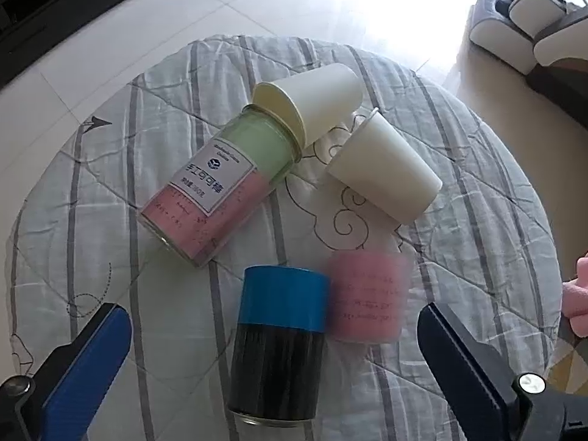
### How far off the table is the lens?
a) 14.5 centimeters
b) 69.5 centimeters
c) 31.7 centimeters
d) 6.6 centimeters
c

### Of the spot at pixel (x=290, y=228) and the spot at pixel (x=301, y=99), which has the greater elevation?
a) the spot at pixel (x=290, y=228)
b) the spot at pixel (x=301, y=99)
b

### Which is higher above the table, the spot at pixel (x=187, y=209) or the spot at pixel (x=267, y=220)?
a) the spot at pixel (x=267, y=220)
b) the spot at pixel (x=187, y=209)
b

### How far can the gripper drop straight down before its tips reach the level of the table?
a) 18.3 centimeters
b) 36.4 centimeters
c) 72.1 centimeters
a

